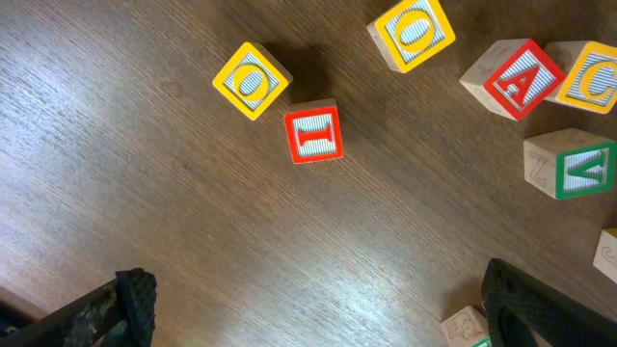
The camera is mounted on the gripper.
fingers to the red-lettered cube at pixel <513, 77> how far
A rough figure will do. 15 cm
